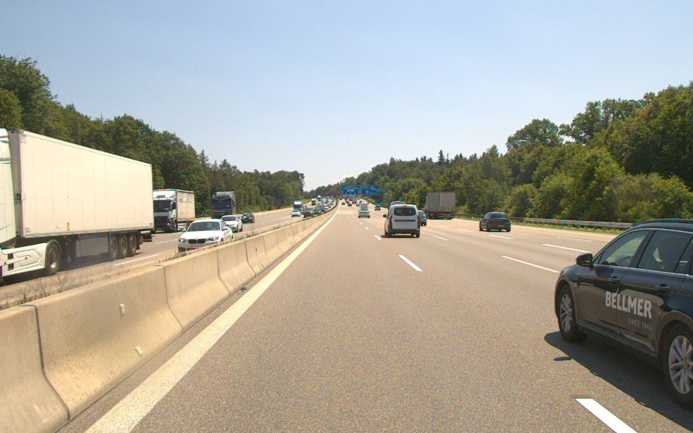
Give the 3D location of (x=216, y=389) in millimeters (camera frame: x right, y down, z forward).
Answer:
(-1105, 1396, 5809)

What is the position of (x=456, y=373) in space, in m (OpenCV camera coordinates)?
(1.04, 1.42, 6.47)

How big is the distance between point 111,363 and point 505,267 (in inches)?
551

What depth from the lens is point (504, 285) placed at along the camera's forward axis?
1401 cm

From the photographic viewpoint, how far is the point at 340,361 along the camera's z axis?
6936 mm

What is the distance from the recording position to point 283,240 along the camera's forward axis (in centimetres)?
2463

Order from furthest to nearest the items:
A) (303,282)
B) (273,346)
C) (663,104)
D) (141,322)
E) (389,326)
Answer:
(663,104) > (303,282) > (389,326) > (273,346) > (141,322)

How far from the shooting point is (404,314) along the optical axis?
10126 millimetres

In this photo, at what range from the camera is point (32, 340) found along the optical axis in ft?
15.6

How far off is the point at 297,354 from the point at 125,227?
73.1 feet

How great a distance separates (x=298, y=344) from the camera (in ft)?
25.6

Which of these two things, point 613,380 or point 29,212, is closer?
point 613,380

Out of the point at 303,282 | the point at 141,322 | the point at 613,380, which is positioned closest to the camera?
the point at 613,380

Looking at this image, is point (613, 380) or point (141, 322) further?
point (141, 322)

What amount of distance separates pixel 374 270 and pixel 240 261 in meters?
4.24

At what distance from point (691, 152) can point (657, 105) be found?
1187 cm

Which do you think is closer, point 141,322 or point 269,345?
point 141,322

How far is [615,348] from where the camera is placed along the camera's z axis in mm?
6738

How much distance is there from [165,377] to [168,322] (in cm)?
184

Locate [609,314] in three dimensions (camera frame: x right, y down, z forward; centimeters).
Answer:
(268, 95, 691)

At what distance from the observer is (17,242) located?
1878cm

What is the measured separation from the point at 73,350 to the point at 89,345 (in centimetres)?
31

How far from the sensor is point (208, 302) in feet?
33.6
